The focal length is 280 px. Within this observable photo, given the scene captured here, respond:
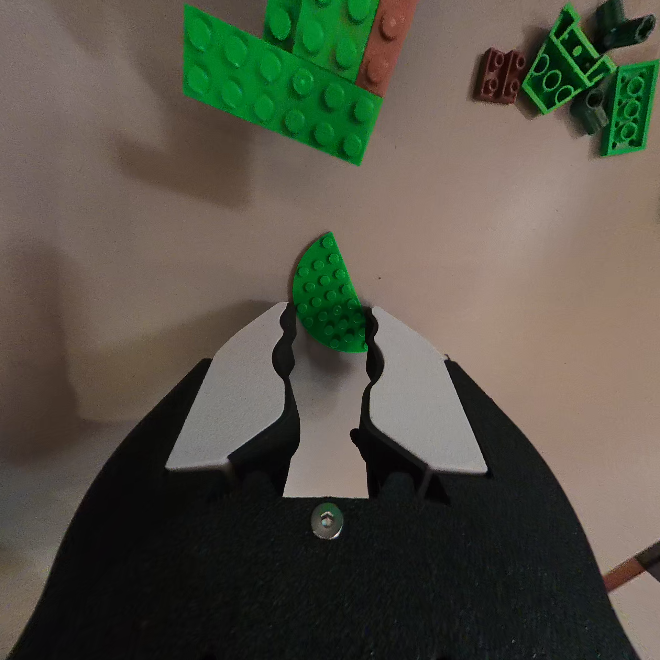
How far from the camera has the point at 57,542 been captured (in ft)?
0.619

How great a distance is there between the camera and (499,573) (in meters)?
0.043

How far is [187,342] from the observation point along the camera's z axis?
14.9cm

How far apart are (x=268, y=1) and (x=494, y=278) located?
135 mm

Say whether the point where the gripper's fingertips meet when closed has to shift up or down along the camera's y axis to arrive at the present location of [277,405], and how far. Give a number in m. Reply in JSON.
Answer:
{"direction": "down", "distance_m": 0.031}

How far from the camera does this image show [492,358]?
15.5 cm

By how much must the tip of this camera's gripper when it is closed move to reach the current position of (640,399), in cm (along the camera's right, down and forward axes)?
(18.3, 5.1, 2.1)

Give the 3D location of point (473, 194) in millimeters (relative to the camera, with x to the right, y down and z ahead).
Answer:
(67, -64, 130)

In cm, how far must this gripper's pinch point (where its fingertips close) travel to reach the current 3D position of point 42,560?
26.8

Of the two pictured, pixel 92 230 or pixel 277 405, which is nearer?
pixel 277 405

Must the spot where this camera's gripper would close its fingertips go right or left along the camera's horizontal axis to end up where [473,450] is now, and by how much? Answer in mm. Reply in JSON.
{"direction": "right", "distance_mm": 33}

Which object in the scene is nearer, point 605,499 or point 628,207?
point 628,207

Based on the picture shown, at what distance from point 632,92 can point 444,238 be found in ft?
0.302

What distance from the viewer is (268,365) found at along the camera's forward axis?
3.50 inches

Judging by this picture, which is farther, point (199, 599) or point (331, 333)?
point (331, 333)

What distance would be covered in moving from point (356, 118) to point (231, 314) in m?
0.106

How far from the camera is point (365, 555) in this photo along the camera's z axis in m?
0.045

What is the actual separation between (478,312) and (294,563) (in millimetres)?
141

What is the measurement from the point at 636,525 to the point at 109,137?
0.387 m

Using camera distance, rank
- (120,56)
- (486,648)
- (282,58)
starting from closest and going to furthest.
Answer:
(486,648) < (282,58) < (120,56)

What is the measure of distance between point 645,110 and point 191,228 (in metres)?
0.205

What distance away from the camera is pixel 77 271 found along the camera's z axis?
0.137 m

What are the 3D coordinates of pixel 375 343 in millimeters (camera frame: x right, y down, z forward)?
(16, 5, 99)

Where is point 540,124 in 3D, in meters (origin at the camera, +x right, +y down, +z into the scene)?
(0.093, -0.091, 0.122)

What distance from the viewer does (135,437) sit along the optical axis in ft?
0.220

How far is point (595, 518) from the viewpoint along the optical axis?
0.190 metres

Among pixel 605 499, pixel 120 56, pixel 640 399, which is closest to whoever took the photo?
pixel 120 56
